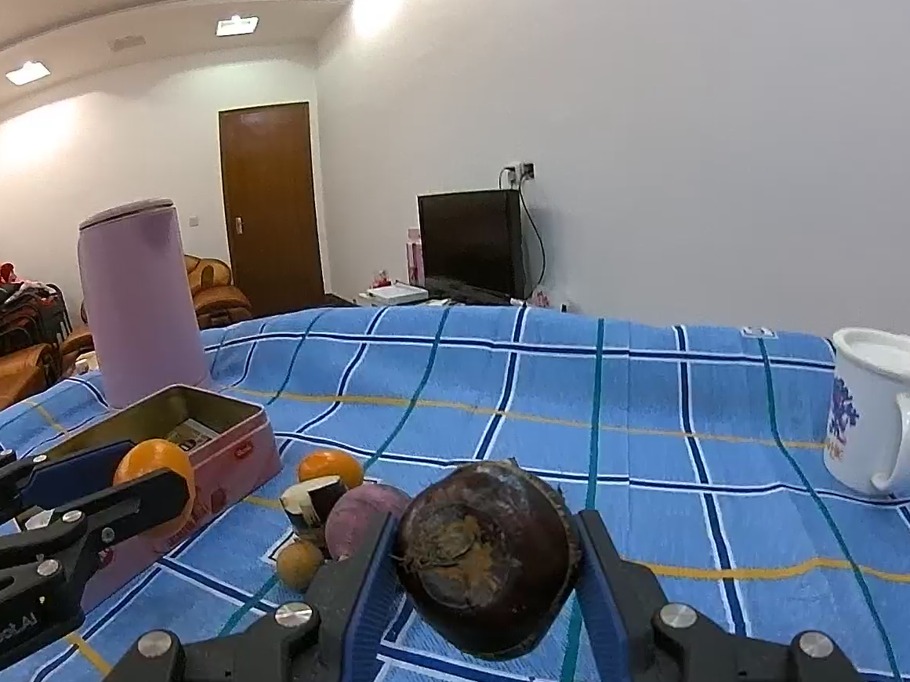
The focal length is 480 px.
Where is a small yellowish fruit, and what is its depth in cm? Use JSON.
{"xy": [299, 562], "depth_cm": 21.8}
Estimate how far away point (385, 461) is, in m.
0.338
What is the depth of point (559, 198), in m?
1.726
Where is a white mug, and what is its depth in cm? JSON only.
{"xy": [879, 408], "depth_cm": 23.1}
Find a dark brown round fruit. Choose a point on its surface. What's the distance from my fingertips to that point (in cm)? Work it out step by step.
Where the fingertips would meet: at (485, 531), depth: about 12.9 cm
Dark brown round fruit: at (488, 564), depth: about 9.6 cm
Ahead = object depth - fingertip depth = 9.6 - 12.9 = -3.3 cm
Right of the fingertips: about 0.0 cm
Down from the fingertips: about -0.2 cm
Distance = sqrt(ahead^2 + right^2 + down^2) = sqrt((-3.3)^2 + 0.0^2 + (-0.2)^2) = 3.3 cm
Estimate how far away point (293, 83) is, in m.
3.629
